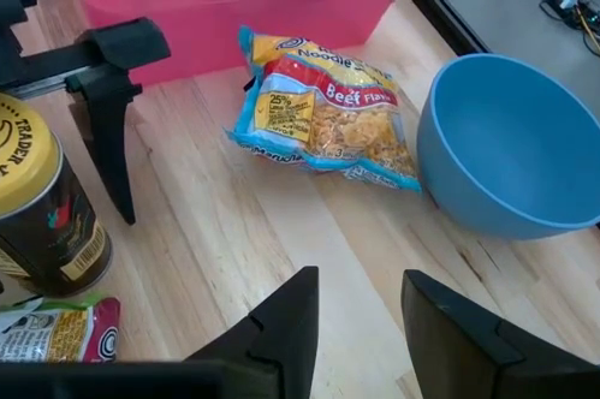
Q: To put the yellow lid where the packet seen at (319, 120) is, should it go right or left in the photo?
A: right
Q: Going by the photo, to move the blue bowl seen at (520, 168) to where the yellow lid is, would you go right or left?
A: left
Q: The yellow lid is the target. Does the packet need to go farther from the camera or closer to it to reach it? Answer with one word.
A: closer
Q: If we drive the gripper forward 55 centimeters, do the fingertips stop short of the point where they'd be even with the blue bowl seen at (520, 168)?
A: no
